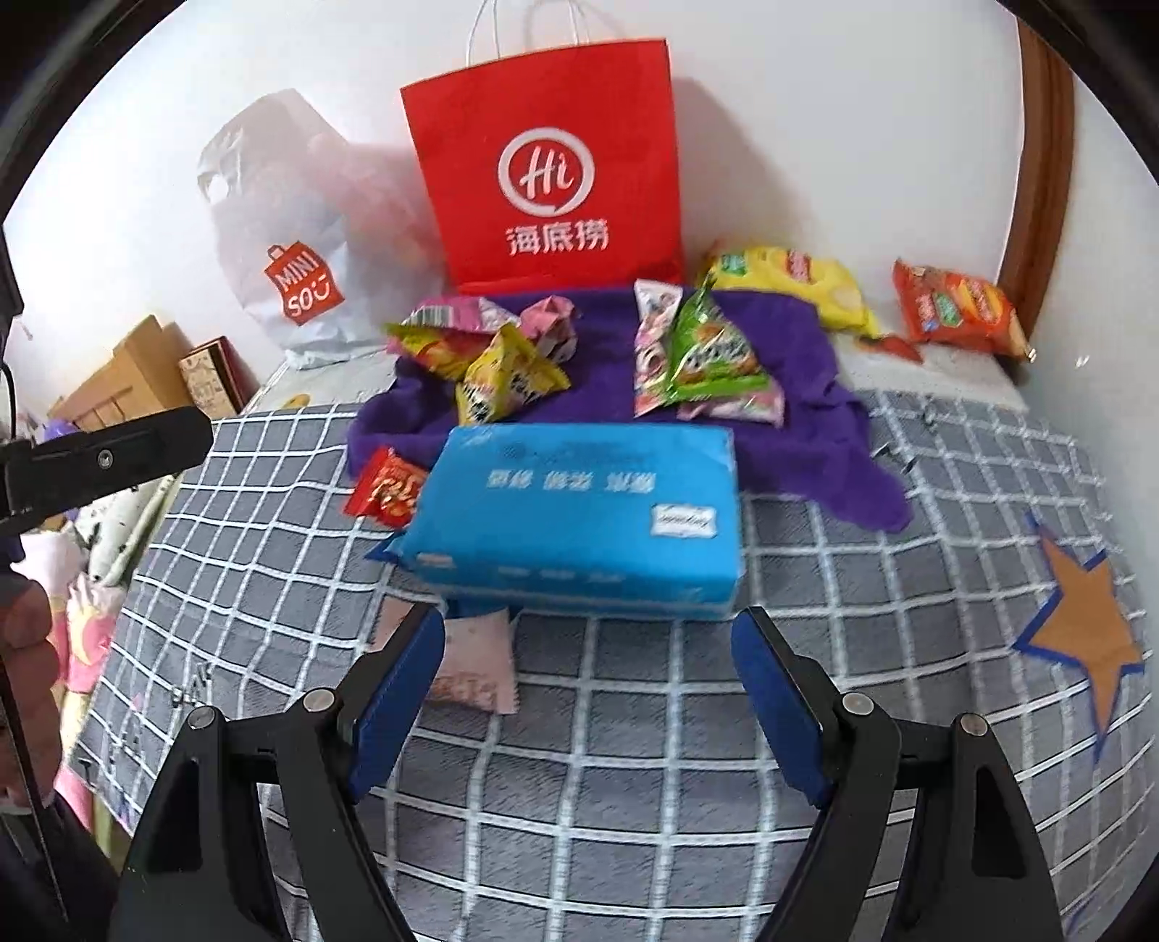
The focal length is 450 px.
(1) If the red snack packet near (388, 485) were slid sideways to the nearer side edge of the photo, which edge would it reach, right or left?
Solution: Left
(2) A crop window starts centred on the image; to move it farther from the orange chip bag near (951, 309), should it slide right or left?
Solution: Left
